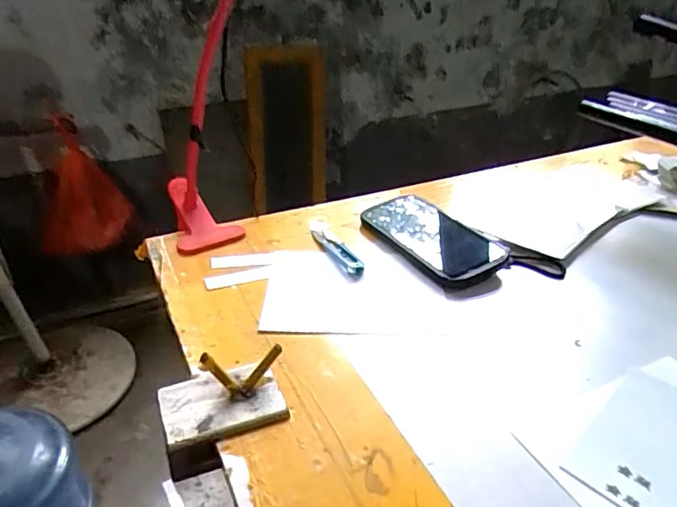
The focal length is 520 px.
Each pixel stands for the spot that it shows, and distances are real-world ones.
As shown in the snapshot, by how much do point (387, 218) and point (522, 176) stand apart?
0.252 m

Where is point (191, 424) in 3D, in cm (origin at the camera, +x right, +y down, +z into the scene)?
(-9.7, 11.3, 34.2)

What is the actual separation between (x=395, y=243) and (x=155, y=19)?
1.306 meters

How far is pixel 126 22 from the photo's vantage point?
1.345 meters

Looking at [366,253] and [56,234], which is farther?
[56,234]

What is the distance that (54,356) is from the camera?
130.8cm

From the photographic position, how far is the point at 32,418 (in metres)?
0.805

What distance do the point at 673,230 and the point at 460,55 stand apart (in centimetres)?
126.7

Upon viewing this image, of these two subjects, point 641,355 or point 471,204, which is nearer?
point 641,355

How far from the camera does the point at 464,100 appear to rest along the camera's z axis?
185.2 centimetres

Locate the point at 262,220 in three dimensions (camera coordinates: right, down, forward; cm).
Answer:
(-8.6, -3.8, 59.1)

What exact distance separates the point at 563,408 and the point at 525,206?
39.2cm

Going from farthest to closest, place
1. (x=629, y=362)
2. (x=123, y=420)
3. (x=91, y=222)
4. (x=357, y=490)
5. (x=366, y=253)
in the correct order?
1. (x=91, y=222)
2. (x=123, y=420)
3. (x=366, y=253)
4. (x=629, y=362)
5. (x=357, y=490)

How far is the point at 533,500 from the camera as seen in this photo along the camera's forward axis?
30.8 cm

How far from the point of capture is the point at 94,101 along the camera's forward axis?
1352 millimetres

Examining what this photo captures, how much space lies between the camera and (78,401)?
1227 millimetres

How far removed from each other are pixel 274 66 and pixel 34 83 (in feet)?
2.005

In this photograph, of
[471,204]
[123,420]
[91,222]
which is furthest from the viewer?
[91,222]

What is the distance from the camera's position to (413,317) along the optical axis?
44.8cm

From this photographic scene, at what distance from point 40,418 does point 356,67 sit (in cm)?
118.1

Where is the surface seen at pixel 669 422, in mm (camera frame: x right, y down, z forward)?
(228, 117, 358)

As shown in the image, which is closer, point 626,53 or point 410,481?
point 410,481

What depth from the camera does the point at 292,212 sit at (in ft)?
1.996
